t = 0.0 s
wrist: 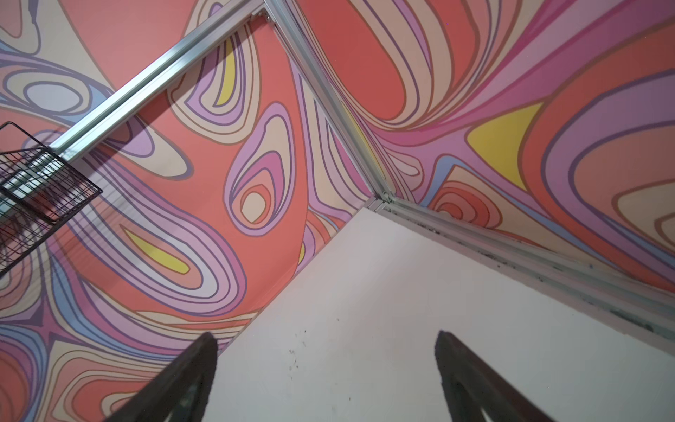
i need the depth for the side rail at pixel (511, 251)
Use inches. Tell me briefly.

About 13.8in from the camera.

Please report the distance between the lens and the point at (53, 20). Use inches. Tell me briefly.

It's 13.9in away.

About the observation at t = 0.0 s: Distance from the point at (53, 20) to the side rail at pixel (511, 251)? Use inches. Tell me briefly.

About 29.9in apart.

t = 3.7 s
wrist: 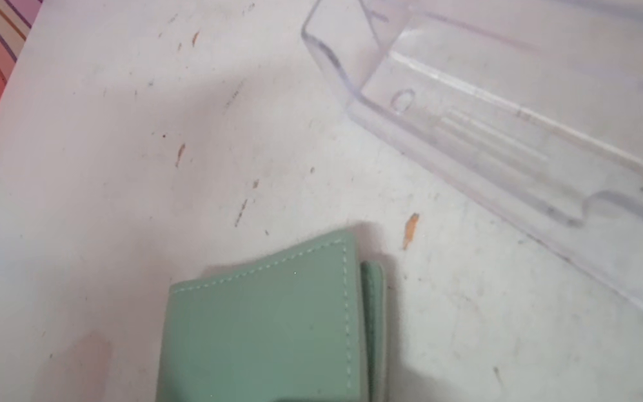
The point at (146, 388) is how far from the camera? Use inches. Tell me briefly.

6.2in from the camera.

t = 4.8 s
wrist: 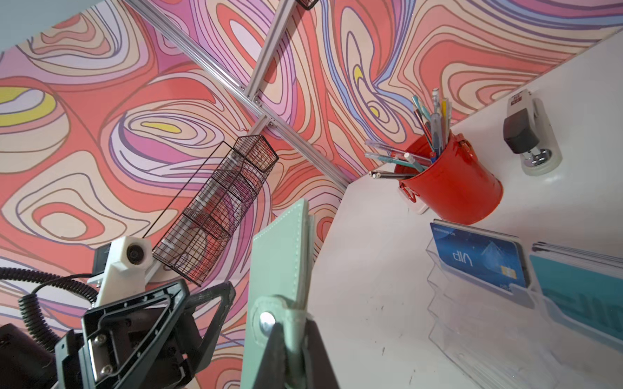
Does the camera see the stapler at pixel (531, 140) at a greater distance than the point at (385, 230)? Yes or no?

no

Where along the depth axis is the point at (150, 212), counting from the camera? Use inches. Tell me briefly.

That's 22.4in.

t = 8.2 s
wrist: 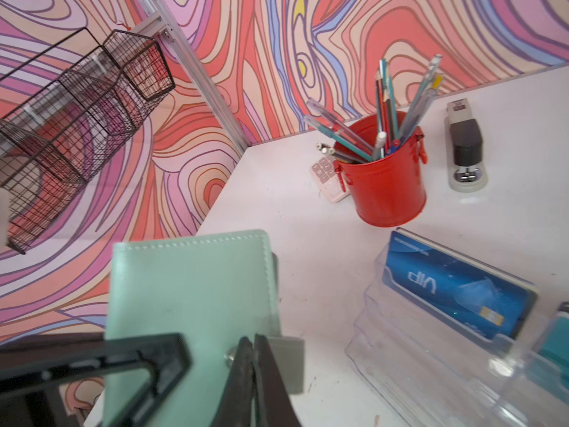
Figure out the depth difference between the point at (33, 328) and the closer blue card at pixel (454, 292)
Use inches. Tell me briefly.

By about 6.6in.

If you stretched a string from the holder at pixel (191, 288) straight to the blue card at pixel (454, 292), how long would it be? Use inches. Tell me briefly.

Close to 7.5in.

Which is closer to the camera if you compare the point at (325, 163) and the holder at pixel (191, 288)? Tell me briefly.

The holder at pixel (191, 288) is in front.

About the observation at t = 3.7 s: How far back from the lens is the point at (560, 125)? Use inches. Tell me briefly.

Depth: 4.0in.

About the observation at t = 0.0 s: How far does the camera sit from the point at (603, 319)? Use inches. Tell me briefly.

Estimated at 8.9in.

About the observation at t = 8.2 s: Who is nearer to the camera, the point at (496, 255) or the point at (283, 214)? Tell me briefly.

The point at (496, 255) is nearer the lens.

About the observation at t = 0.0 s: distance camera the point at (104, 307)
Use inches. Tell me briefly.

I'd say 18.5in.

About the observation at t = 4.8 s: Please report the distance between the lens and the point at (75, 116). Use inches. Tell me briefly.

21.6in from the camera.

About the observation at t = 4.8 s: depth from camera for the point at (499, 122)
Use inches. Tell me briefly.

Somewhere near 18.1in.

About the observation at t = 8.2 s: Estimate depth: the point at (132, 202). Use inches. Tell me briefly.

About 19.8in.

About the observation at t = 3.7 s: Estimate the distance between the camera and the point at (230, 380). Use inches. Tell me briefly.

Depth: 4.5in.

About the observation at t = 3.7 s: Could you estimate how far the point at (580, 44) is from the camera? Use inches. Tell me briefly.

The depth is 4.2in.

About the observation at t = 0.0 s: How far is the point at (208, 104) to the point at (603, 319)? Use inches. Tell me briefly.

Roughly 24.1in.

